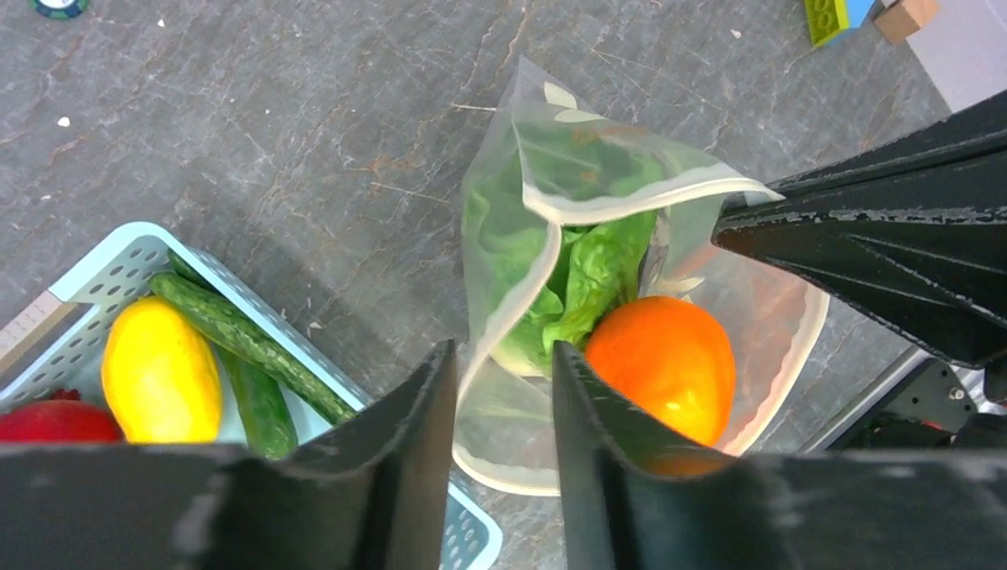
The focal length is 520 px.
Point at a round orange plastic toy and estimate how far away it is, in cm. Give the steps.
Location: (659, 355)
Opposite edges: (608, 316), (732, 399)
Size in pixels = √((732 − 608)² + (399 − 316)²) = 149 px
Actual size ≈ 6.4 cm
Distance = focal length × actual size ÷ size in pixels = 520 × 6.4 ÷ 149 = 22.3 cm
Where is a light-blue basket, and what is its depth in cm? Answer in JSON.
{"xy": [102, 284], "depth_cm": 29.7}
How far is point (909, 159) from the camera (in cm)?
12.6
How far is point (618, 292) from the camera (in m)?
0.246
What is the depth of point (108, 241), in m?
0.286
